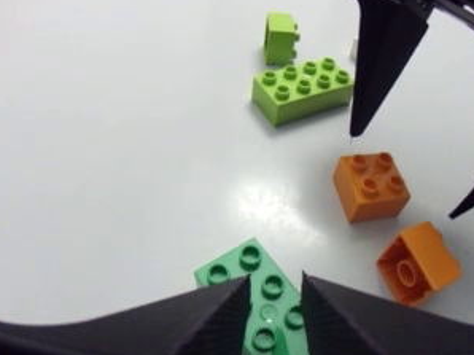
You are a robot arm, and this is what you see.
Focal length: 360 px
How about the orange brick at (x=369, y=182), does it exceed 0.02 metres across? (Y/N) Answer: Y
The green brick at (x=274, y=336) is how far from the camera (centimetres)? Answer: About 12.9 centimetres from the camera.
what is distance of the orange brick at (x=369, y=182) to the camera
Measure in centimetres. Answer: Maybe 18.0 centimetres.
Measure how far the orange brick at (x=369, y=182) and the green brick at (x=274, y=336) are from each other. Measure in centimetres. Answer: Around 9.2 centimetres.
